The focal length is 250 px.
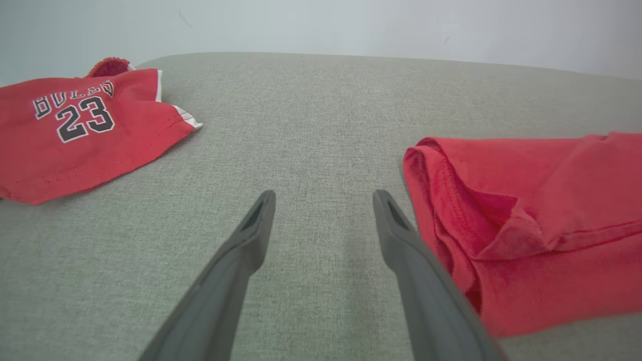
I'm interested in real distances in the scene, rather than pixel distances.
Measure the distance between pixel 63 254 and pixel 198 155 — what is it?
10.7 centimetres

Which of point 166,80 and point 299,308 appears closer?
point 299,308

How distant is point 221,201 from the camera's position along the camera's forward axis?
16.7 centimetres

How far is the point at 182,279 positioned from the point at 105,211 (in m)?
0.081

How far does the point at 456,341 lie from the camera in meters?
0.053

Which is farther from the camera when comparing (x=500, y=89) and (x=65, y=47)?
(x=65, y=47)

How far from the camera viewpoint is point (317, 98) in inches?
9.89

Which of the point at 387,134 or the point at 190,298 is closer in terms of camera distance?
the point at 190,298

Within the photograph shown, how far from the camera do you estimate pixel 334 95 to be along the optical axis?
0.254 metres

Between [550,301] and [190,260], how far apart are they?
206mm

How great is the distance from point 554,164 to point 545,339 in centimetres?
12.9

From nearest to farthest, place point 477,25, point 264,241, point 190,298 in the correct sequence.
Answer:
point 190,298
point 264,241
point 477,25

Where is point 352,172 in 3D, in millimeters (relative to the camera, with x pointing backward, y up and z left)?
(-183, 14, -25)

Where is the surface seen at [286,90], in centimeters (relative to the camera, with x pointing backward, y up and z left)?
(-26.2, 10.9, 3.7)

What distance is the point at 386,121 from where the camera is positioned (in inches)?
8.80

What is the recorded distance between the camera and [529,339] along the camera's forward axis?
0.399 ft

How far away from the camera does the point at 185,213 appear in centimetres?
16.1

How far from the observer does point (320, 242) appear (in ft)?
0.492

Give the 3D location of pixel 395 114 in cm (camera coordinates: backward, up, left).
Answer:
(-23.0, 7.4, -7.2)

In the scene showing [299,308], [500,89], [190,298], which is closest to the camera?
[190,298]

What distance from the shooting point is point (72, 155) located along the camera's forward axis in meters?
0.170

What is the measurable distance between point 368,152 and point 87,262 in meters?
0.205

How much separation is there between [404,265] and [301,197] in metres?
0.102
